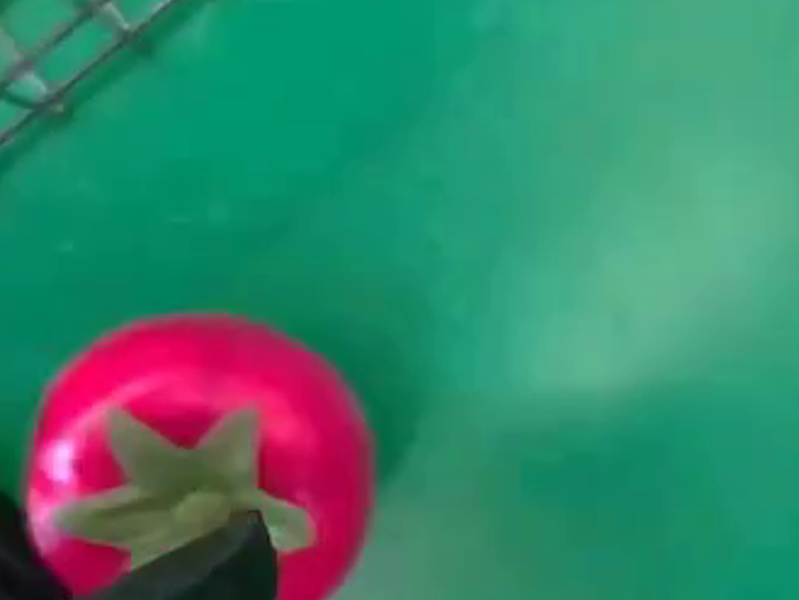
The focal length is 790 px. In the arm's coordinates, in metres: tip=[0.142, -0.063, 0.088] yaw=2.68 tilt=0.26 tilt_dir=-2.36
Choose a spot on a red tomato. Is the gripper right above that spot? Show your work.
Red tomato: at (180, 368)
Spot straight below the gripper: (493, 442)
Error right in the image ≈ -0.063 m
Error up in the image ≈ 0.022 m
Image right, in the arm's axes = (cos(yaw), sin(yaw)) = (cos(2.68), sin(2.68)) = (-0.895, 0.445)
Image up, in the arm's axes = (-sin(yaw), cos(yaw)) = (-0.445, -0.895)
Move = error right × image right + error up × image up = -0.063 × (-0.895, 0.445) + 0.022 × (-0.445, -0.895) = (0.047, -0.048) m
Goal = tip + move = (0.142, -0.063) + (0.047, -0.048) = (0.189, -0.111) m
Distance to move = √(0.047² + (-0.048)²) = 0.067 m
Lined up (within 0.02 m)? 0.067 ≥ 0.02, so no
